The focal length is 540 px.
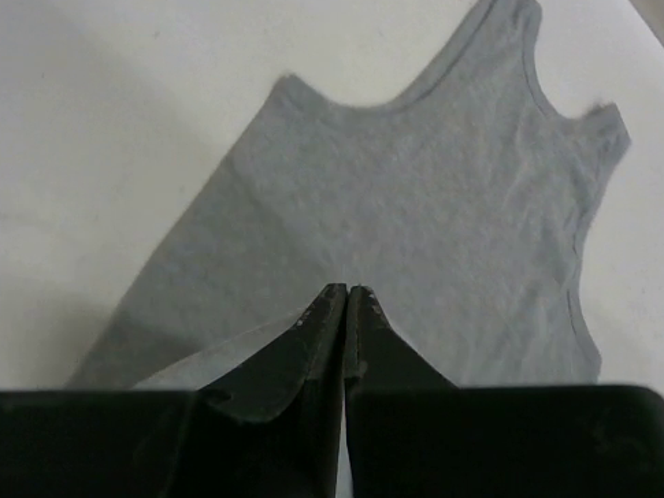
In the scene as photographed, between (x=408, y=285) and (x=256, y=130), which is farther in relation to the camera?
(x=408, y=285)

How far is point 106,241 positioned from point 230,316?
0.253 ft

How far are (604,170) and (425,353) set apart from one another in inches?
10.64

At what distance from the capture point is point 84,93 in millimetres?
276

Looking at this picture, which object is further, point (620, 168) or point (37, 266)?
point (620, 168)

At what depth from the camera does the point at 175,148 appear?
297 millimetres

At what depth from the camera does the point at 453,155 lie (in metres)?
0.396

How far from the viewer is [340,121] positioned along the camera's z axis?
0.349m

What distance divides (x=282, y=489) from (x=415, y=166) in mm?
337

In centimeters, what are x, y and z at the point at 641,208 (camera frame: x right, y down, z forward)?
(31.3, -4.1, 51.7)

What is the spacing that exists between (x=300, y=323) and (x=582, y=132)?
45.3 cm

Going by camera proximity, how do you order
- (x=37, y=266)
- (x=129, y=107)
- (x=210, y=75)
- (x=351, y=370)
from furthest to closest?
1. (x=210, y=75)
2. (x=129, y=107)
3. (x=37, y=266)
4. (x=351, y=370)

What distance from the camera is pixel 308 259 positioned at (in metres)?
0.333

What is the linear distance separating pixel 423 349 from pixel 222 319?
14.6 centimetres

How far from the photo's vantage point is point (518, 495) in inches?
1.16

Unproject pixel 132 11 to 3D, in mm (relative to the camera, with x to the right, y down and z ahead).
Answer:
(-107, -128, 289)

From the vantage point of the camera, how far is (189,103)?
0.990 feet

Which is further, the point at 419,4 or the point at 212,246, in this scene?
the point at 419,4

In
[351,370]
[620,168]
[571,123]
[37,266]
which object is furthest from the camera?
[620,168]

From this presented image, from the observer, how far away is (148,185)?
289 mm

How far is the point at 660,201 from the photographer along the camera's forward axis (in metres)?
0.538

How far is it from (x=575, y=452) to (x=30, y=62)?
0.302 metres

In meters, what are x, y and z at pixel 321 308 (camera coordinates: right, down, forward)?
(-0.002, 0.013, 0.122)
